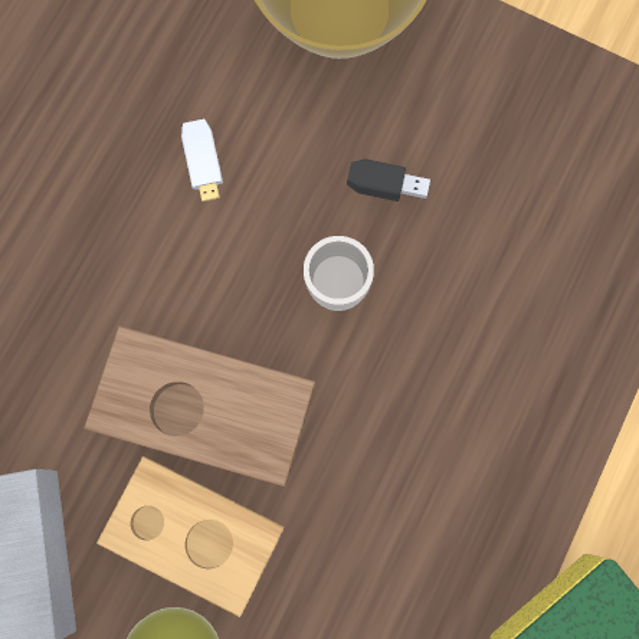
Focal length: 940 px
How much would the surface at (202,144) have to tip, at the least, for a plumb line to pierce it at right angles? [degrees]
roughly 0°

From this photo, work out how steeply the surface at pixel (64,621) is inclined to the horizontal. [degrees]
roughly 90°

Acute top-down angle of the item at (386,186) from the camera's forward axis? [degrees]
roughly 74°

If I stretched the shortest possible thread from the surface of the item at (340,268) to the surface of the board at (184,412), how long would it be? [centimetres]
roughly 3.3 centimetres

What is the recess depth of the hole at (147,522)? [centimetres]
roughly 0.6 centimetres

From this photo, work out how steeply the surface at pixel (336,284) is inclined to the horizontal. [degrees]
roughly 0°

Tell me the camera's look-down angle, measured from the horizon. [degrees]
roughly 80°

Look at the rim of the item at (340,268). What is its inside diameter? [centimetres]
roughly 2.6 centimetres

